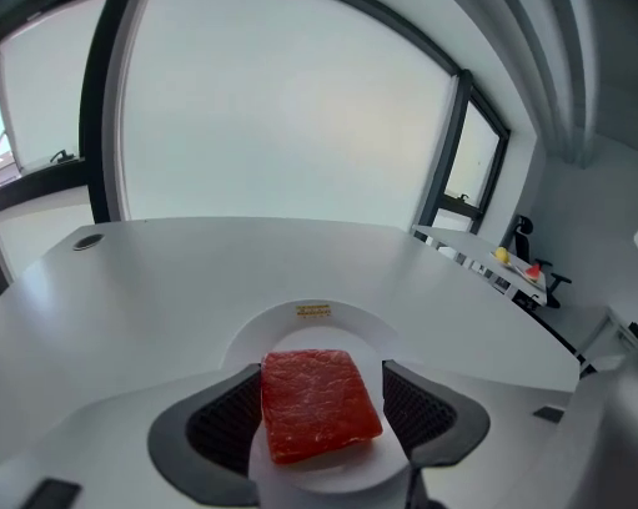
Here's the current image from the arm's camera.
the point at (312, 202) further than 0.4 m from cam
(yes/no)
Answer:
yes
What's the distance from my viewpoint to the point at (309, 277) in m? Digits only.
Answer:
0.26
Tell me the distance from the viewpoint to the point at (497, 227). [m] Digits only.
Answer:
1.29
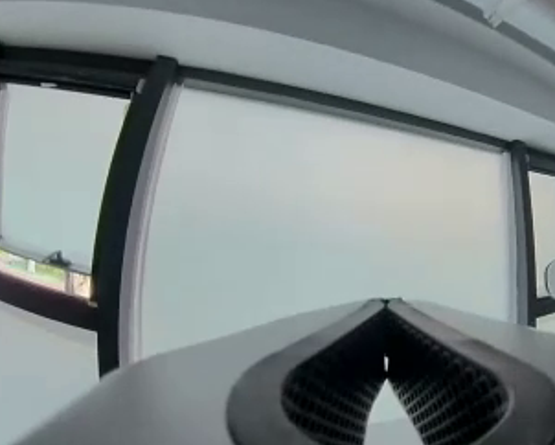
the point at (160, 81) further than 1.5 m from cam
(yes/no)
Answer:
no
What's the distance from my viewpoint to the point at (511, 309) in m? Digits only.
Answer:
1.02
Tell me the distance from the viewpoint to the point at (225, 228). [m] Digits only.
Answer:
1.01
